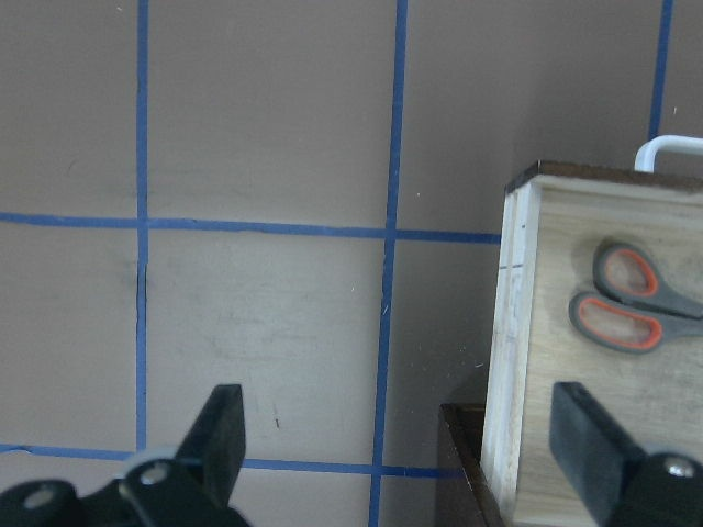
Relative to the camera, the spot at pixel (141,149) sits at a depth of 487 millimeters.
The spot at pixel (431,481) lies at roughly 517 millimeters from the camera.
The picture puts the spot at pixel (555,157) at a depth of 482 millimeters.
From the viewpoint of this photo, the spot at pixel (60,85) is 482 millimeters away.
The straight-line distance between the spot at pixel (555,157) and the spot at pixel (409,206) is 144 millimeters.
